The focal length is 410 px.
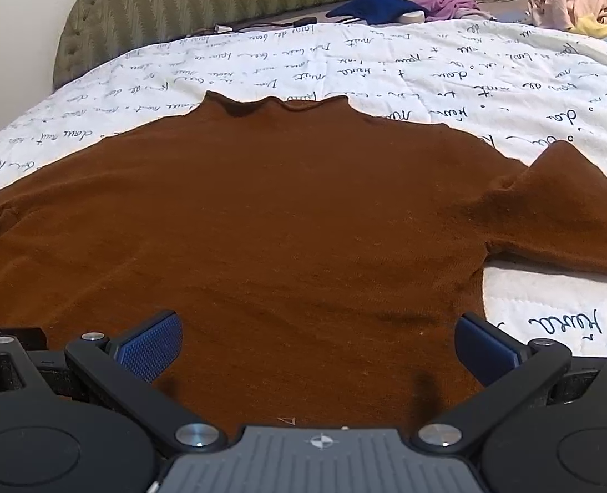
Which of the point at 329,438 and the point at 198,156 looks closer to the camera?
the point at 329,438

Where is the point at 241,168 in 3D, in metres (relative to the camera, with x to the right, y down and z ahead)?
(-0.051, -0.063, 0.333)

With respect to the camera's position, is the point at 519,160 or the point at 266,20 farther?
the point at 266,20

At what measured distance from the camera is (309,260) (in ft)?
0.801

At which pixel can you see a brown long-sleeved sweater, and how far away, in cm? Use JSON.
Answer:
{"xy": [242, 224], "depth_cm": 27.6}

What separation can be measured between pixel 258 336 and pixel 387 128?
0.803 ft

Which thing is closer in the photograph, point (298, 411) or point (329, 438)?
point (329, 438)

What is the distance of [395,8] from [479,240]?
3.347 ft

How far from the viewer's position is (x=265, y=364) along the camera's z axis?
19.1 cm

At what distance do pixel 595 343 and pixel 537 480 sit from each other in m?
0.173

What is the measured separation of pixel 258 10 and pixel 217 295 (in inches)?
49.73

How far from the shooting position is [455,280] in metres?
0.208

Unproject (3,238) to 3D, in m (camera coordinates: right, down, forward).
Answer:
(-0.259, -0.002, 0.287)

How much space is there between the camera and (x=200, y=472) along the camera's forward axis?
0.164 feet

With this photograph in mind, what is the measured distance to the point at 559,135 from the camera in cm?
31.1

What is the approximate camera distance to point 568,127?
1.020ft

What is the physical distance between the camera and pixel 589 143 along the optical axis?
11.47 inches

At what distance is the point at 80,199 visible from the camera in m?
0.325
